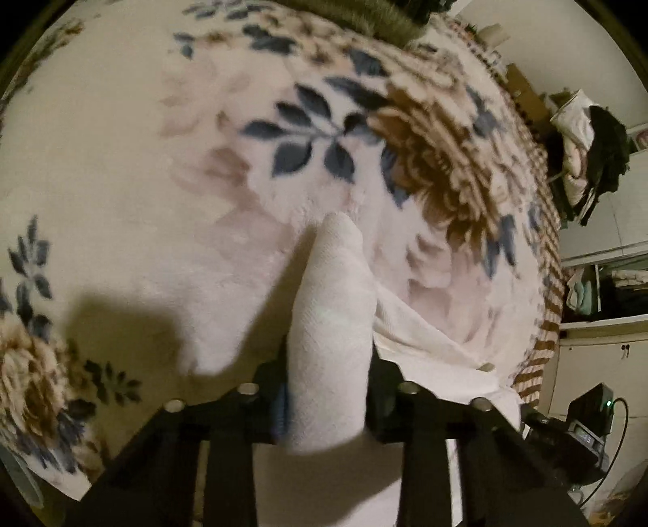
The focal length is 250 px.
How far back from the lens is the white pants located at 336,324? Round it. 9 cm
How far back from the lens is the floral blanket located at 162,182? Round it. 10 cm
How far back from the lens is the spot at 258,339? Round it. 12 cm
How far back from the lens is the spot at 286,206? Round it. 12 cm
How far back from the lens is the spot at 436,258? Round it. 15 cm
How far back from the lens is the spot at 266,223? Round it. 12 cm
